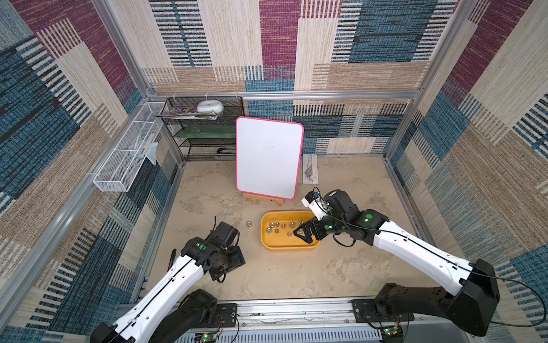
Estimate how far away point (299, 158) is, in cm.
89.8
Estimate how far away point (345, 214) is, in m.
0.585
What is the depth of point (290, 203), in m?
1.042
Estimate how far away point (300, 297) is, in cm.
79.3
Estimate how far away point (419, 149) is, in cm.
100.2
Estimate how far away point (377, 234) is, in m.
0.522
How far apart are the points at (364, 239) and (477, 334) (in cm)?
25.6
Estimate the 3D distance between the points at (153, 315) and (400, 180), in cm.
119.7
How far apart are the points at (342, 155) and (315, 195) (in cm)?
65.6
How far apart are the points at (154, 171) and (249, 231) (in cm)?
52.7
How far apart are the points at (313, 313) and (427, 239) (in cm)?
61.5
